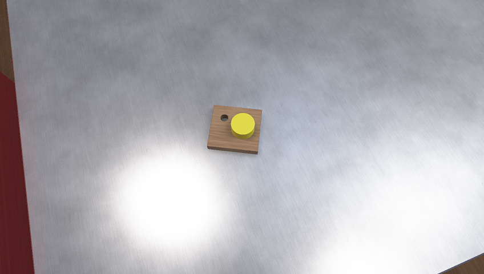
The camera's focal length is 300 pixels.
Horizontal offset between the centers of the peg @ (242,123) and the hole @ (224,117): 2.7 centimetres
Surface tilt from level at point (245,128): 0 deg
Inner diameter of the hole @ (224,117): 1.0 centimetres
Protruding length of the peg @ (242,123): 1.4 centimetres
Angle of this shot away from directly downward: 23 deg
